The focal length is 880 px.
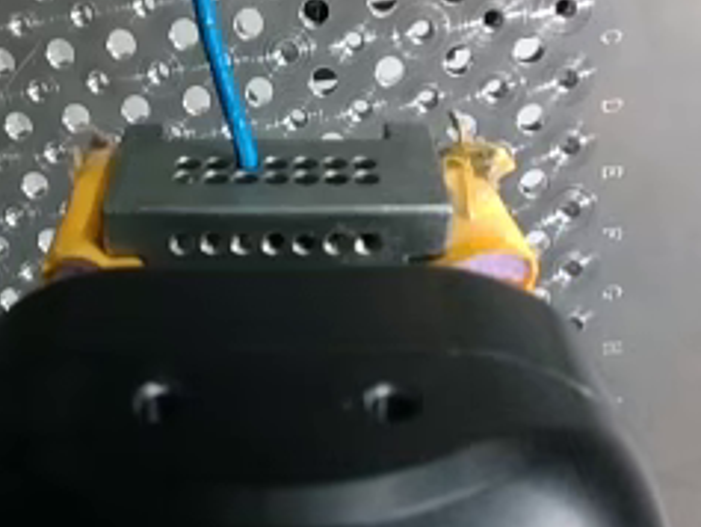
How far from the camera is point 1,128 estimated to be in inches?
11.12

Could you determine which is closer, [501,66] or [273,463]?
[273,463]

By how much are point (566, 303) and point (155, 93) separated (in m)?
0.151

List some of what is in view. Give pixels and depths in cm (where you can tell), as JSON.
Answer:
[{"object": "blue cable", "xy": [220, 51]}, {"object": "dark connector", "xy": [270, 193], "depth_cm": 12.1}]

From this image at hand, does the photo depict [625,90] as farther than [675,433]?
No

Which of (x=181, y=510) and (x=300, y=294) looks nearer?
(x=181, y=510)

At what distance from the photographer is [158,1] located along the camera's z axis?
267 millimetres

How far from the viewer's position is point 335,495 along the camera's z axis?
0.069 m

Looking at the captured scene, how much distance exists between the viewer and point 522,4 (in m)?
0.267

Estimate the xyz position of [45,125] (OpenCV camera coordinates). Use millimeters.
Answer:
(-99, -45, 282)

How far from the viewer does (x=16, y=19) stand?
27.0 centimetres

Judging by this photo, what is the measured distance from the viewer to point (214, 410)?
76mm

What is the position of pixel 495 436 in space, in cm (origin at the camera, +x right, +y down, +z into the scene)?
(1.2, 1.5, 7.6)

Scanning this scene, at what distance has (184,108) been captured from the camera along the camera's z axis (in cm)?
27.9

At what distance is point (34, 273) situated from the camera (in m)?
0.303

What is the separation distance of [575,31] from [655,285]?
87 mm

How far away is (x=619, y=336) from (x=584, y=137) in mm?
69

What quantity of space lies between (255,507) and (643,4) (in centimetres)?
23.7
